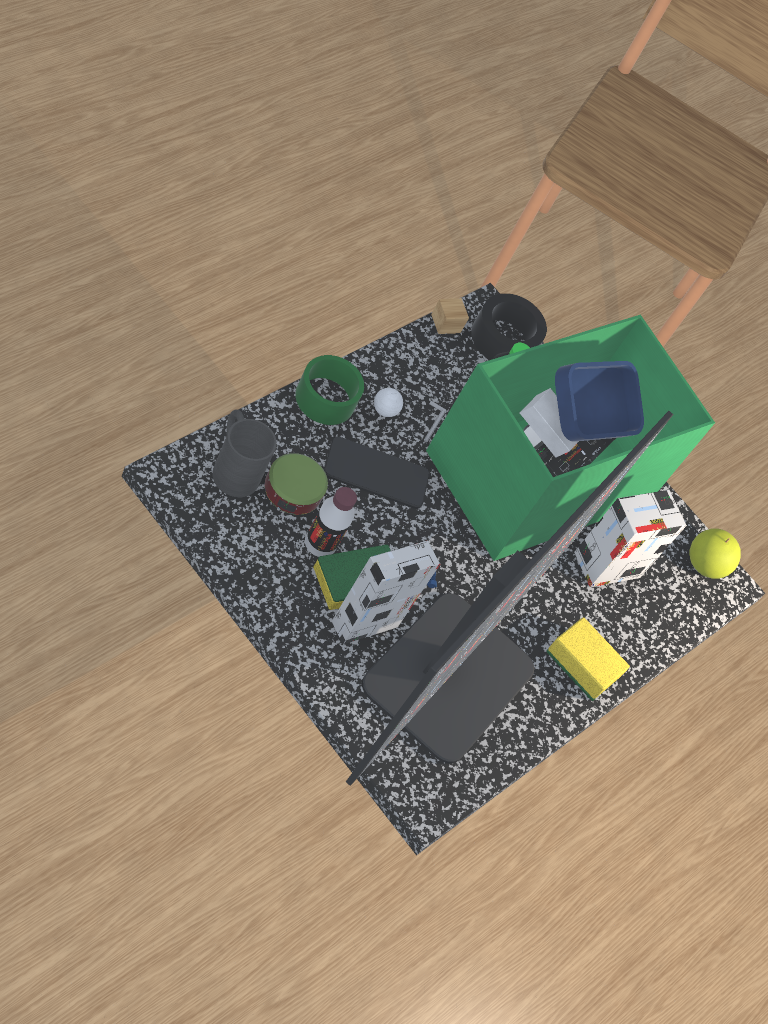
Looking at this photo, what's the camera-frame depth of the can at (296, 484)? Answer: 2.32 m
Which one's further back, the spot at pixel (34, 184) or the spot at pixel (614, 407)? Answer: the spot at pixel (34, 184)
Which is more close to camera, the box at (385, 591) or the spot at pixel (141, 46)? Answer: the box at (385, 591)
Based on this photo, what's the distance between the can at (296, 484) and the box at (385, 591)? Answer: 0.26 m
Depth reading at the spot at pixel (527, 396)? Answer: 2.48 m
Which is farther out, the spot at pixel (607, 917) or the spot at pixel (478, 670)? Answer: the spot at pixel (607, 917)
